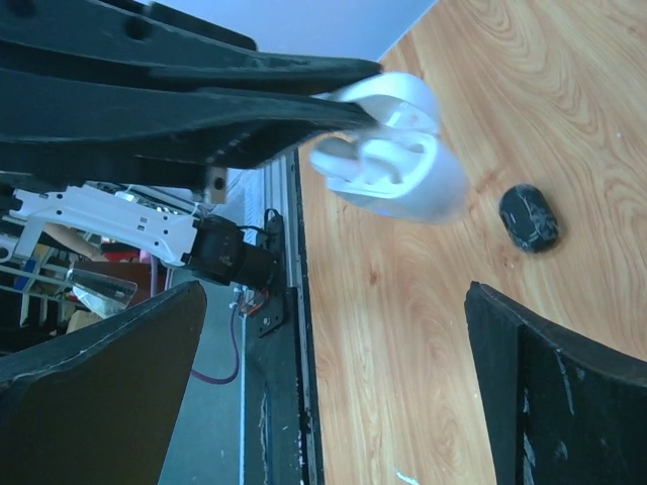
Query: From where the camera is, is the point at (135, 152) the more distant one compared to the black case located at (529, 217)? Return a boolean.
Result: false
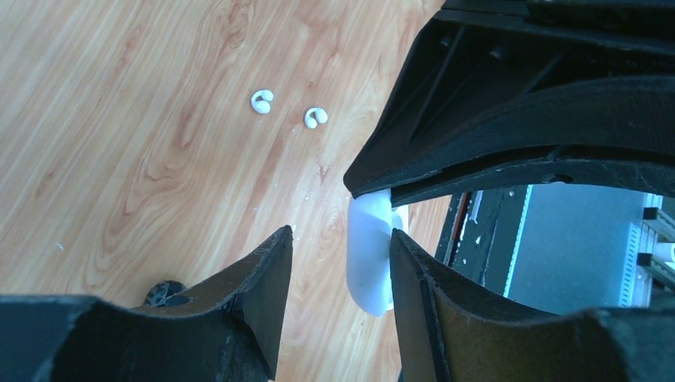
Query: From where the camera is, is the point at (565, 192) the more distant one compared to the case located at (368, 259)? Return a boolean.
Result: true
